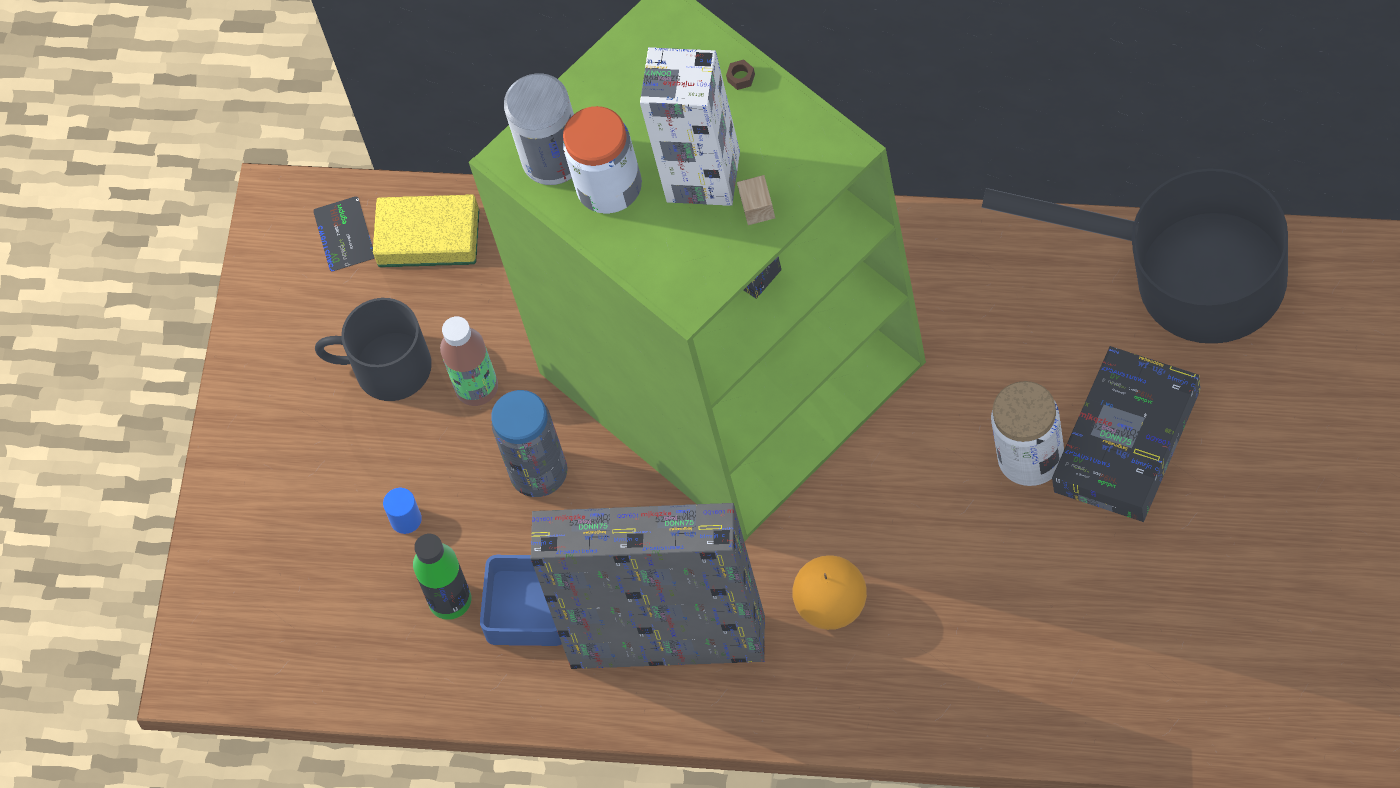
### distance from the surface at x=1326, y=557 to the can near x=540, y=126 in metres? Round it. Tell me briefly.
Around 1.0 m, point to point.

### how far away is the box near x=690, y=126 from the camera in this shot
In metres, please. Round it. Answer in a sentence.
I'd estimate 5.0 m.

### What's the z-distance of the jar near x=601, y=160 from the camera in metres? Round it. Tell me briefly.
Around 5.1 m.

